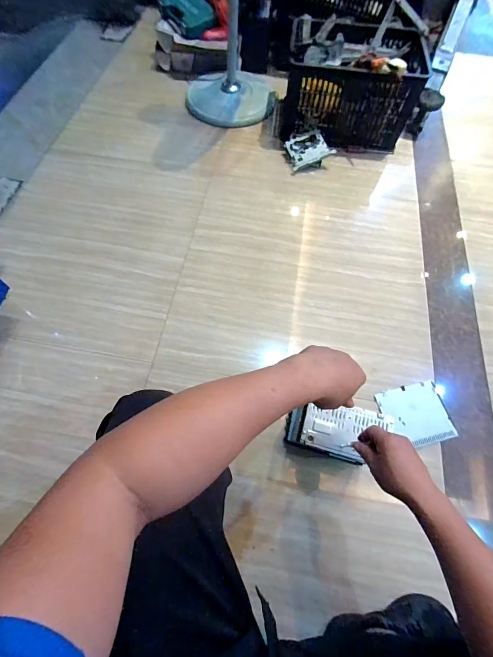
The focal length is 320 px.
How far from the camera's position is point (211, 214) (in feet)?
3.919

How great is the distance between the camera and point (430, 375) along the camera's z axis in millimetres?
920

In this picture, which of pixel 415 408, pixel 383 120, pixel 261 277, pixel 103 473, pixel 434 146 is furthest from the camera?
pixel 434 146

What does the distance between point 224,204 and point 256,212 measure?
128mm

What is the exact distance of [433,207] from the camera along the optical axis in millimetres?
1199

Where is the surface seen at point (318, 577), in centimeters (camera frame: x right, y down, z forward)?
(16.1, 55.4, 70.4)

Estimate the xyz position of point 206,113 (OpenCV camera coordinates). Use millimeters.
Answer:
(-179, -956, 1410)

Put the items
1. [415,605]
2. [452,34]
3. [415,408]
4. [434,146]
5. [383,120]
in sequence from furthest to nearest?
[452,34] → [434,146] → [383,120] → [415,408] → [415,605]

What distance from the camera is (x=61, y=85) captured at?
1673 millimetres

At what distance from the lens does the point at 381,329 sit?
953 millimetres

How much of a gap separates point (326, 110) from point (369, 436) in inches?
51.05

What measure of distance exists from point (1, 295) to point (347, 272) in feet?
3.466

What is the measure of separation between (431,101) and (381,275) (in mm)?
868

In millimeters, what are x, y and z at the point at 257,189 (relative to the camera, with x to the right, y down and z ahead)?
(44, -554, 1266)

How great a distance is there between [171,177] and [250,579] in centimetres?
134.0

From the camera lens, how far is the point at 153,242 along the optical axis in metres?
1.135

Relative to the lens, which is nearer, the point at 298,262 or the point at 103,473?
the point at 103,473

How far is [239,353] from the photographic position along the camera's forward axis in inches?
36.48

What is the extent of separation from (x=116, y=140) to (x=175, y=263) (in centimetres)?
76.9

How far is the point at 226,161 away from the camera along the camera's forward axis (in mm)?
1336

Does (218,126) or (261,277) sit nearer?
(261,277)

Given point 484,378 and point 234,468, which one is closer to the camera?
point 234,468

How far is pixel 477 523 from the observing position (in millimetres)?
762
